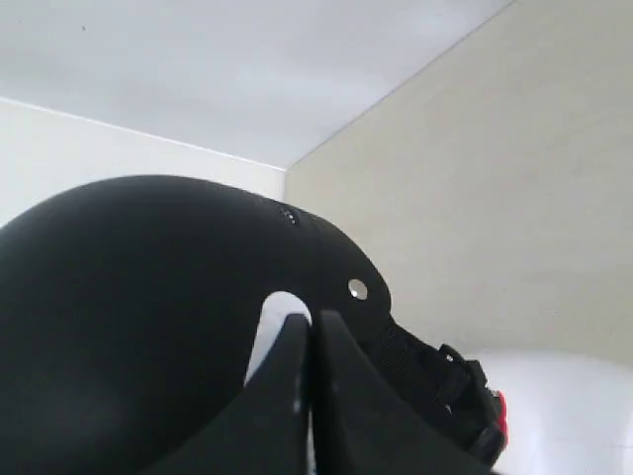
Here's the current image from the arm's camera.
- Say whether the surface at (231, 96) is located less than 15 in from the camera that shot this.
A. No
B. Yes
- A
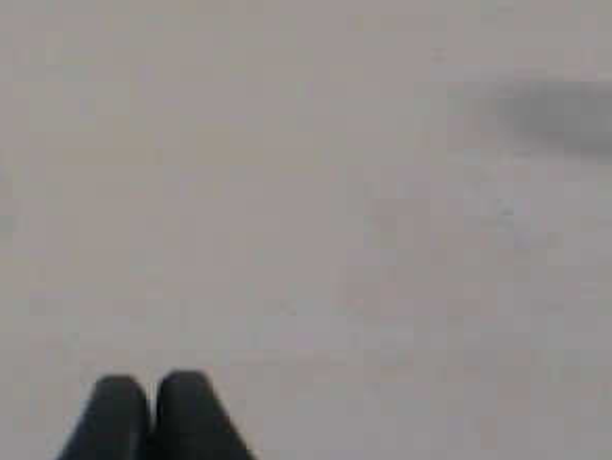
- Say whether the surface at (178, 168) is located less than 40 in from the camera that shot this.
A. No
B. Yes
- B
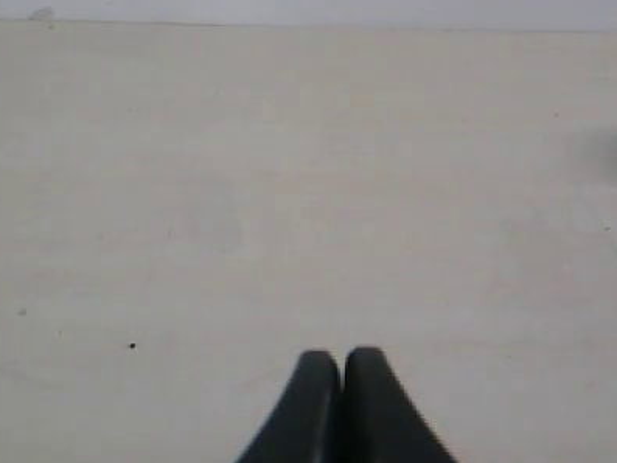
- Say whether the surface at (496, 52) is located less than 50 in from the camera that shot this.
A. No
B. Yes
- B
